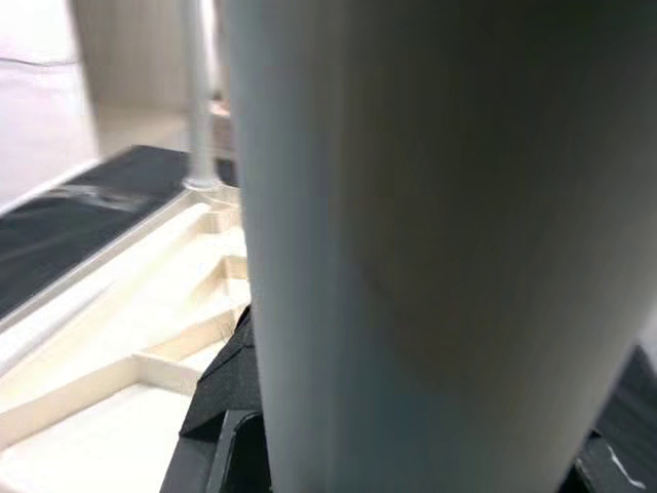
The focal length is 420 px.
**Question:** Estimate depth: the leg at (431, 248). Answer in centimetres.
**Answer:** 4.4 cm.

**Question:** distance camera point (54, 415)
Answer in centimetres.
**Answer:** 31.5 cm.

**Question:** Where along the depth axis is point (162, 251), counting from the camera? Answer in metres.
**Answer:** 0.493 m.

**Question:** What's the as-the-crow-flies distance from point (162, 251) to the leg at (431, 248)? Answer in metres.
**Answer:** 0.494 m.

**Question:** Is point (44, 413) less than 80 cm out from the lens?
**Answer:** Yes.

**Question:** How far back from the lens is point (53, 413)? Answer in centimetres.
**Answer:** 31.7 cm.

